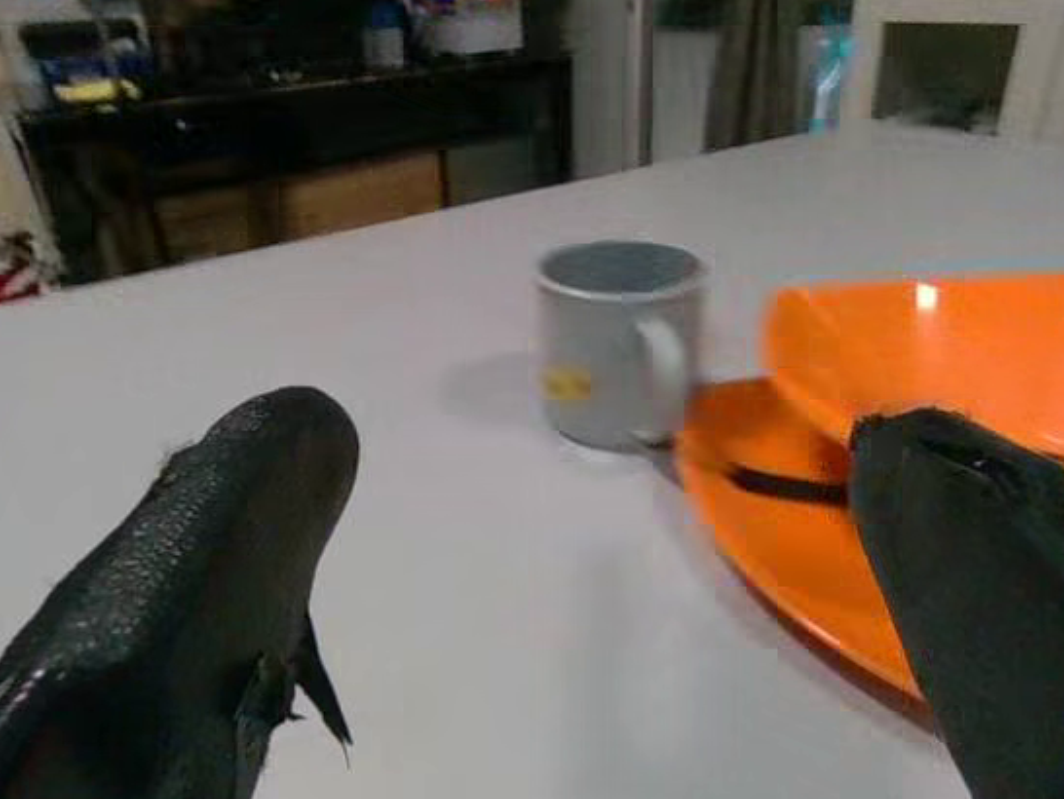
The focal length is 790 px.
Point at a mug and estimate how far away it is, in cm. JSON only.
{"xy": [620, 301], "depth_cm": 32.7}
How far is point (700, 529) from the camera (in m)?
0.31
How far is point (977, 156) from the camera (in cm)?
86.0
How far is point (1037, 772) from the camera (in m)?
0.07
